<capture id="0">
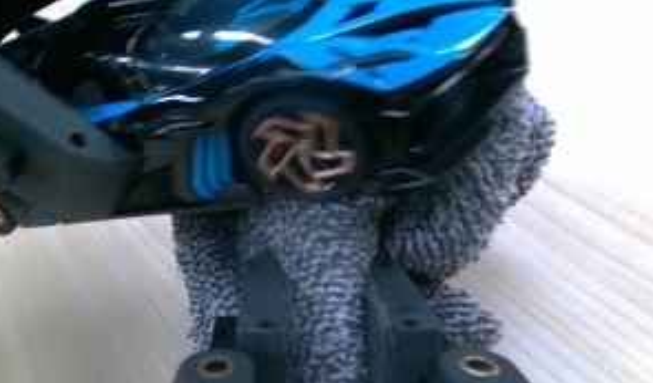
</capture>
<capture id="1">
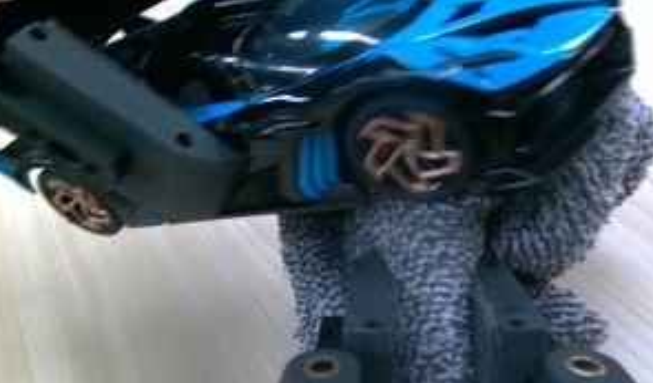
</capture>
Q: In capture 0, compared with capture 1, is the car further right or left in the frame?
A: Left.
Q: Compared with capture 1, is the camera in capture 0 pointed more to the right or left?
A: Right.
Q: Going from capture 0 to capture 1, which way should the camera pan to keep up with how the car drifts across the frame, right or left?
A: Right.
